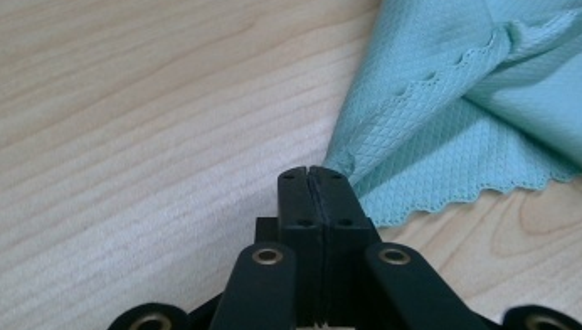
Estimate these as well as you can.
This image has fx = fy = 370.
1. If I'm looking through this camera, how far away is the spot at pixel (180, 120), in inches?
5.3
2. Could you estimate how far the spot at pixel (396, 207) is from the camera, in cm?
10.6
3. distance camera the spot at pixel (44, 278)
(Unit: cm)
10.1
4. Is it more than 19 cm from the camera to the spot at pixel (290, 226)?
No.
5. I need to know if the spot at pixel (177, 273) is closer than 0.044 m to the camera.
No.
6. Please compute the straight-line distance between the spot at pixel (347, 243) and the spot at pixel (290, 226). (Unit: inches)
0.5
